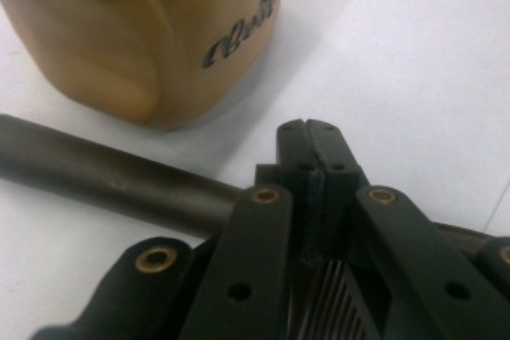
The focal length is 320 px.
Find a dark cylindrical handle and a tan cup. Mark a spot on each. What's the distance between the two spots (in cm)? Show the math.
Dark cylindrical handle: at (21, 152), depth ≈ 9.2 cm
Tan cup: at (145, 58), depth ≈ 7.4 cm
Gap across the image ≈ 4.8 cm
Depth gap = 9.2 - 7.4 = 1.8 cm
Total distance = sqrt(gap across the image^2 + depth gap^2) = sqrt(4.8^2 + 1.8^2) = 5.1 cm
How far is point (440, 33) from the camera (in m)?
0.137
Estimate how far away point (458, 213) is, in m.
0.122
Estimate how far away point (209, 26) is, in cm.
7.5
